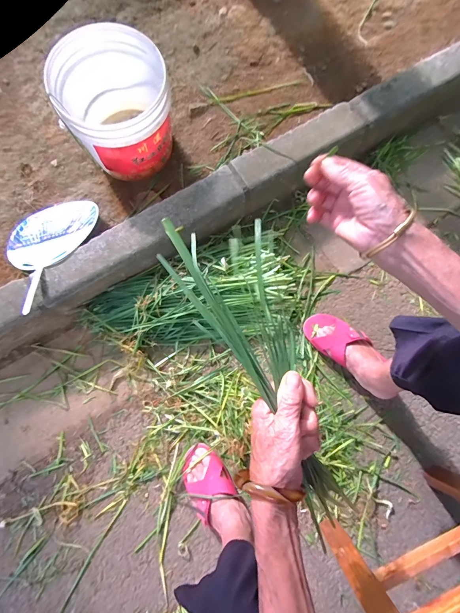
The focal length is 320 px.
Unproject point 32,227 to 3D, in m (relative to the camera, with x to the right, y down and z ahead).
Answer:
(-0.482, -0.192, 0.774)

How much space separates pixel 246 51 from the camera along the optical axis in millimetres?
919

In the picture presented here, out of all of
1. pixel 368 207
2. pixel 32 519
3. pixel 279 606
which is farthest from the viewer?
pixel 32 519

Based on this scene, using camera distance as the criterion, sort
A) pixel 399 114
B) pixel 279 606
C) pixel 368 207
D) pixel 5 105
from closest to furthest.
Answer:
pixel 279 606 < pixel 368 207 < pixel 399 114 < pixel 5 105

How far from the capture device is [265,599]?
0.790 feet

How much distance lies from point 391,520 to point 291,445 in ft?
1.90

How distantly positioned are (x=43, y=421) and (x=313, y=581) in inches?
26.32

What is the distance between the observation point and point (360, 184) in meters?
0.30

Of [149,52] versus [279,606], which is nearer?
[279,606]

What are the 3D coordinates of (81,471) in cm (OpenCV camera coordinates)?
(-32.8, 36.4, 69.9)

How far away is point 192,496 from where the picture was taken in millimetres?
654

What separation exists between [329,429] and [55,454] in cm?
60.9

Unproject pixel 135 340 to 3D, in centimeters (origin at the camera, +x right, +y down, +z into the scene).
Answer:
(-21.9, 7.9, 73.7)

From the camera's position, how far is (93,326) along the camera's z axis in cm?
76.2

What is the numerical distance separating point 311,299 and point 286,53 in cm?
72.4

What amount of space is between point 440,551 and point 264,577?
37.8 centimetres

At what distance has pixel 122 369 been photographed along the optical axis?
0.75 m

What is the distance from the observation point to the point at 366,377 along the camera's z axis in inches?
25.50

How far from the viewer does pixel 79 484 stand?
69.3 centimetres

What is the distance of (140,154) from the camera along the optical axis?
2.355 feet

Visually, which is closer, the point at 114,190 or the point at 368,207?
the point at 368,207

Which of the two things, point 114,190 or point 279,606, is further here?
point 114,190

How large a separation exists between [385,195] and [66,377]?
2.462 ft
